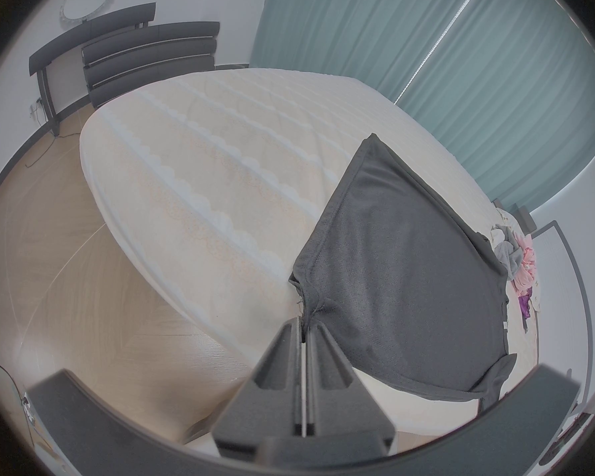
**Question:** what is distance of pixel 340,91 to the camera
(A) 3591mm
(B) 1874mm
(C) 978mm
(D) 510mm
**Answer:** D

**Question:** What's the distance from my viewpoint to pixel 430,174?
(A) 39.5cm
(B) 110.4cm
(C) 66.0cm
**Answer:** A

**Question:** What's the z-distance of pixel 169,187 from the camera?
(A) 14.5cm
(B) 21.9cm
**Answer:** A

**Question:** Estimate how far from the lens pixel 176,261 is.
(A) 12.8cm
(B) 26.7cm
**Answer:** A

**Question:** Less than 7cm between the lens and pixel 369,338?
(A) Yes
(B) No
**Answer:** B

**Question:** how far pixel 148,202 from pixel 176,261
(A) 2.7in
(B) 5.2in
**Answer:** A

